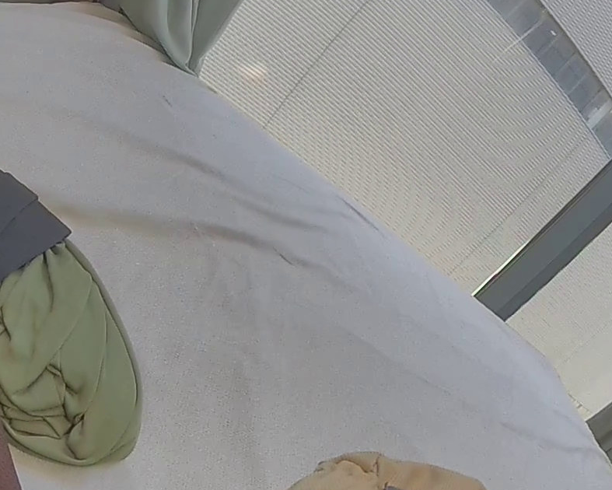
depth of point (371, 49)
Use metres. Digits only.
=> 1.11
how far away is point (373, 188) from the camera in this shot
Use metres. Digits only.
=> 1.30
From the camera's point of view, which is nearer: point (184, 87) or point (517, 267)?
=> point (184, 87)
Give the depth of point (410, 225) relative to the camera. Use metres. Digits only.
=> 1.36
Can you tell how far point (441, 212) is from the camera (metres)? Digits only.
=> 1.34
